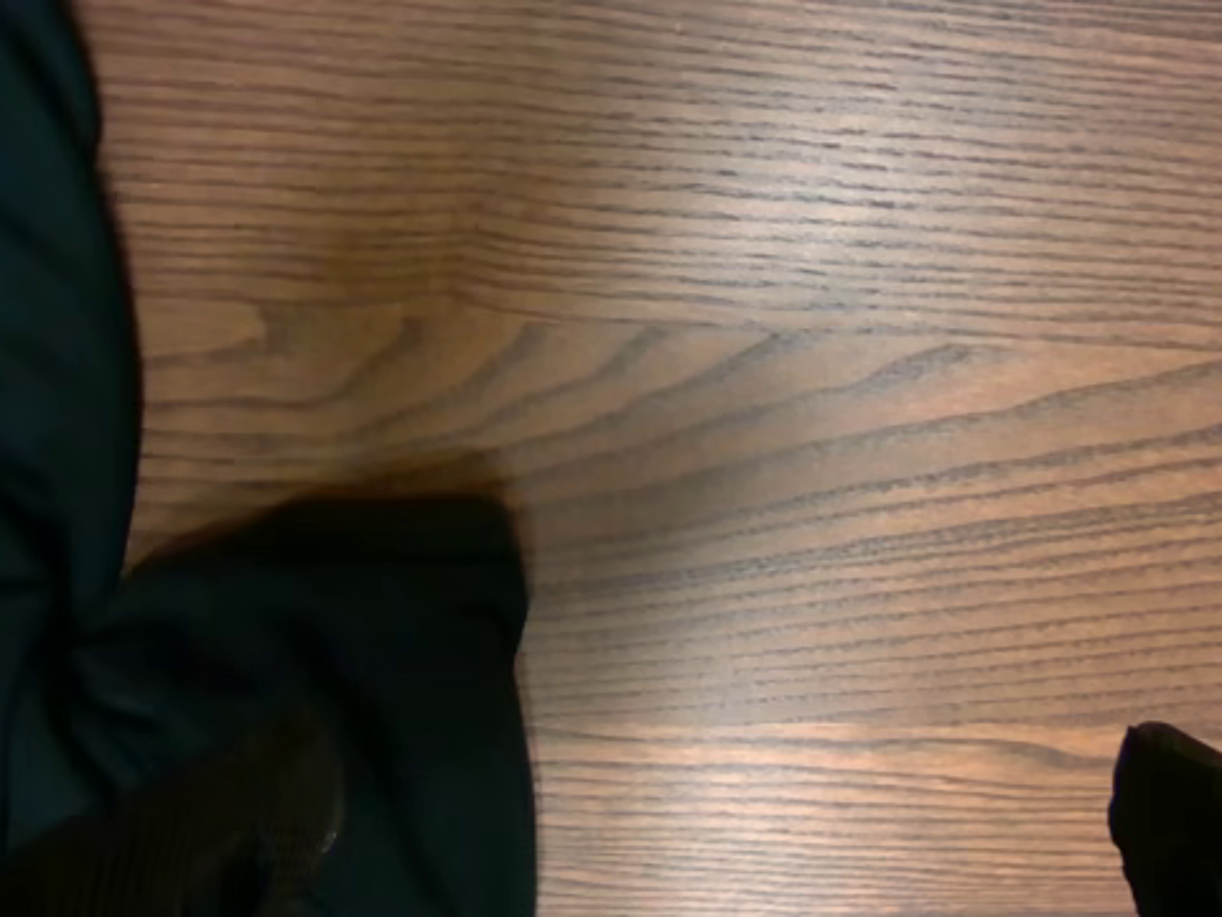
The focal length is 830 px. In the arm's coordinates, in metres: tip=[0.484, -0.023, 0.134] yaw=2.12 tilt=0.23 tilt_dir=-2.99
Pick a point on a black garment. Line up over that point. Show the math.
Black garment: at (92, 676)
Spot straight below the gripper: (676, 461)
Error right in the picture ≈ -0.150 m
Error up in the picture ≈ -0.050 m
Picture right, in the arm's axes = (cos(yaw), sin(yaw)) = (cos(2.12), sin(2.12)) = (-0.522, 0.853)
Picture up, in the arm's axes = (-sin(yaw), cos(yaw)) = (-0.853, -0.522)
Move = error right × picture right + error up × picture up = -0.150 × (-0.522, 0.853) + (-0.050) × (-0.853, -0.522) = (0.121, -0.102) m
Target = tip + move = (0.484, -0.023) + (0.121, -0.102) = (0.605, -0.125) m
Distance to move = √(0.121² + (-0.102)²) = 0.158 m
Lined up before moving (within 0.02 m)? 0.158 ≥ 0.02, so no
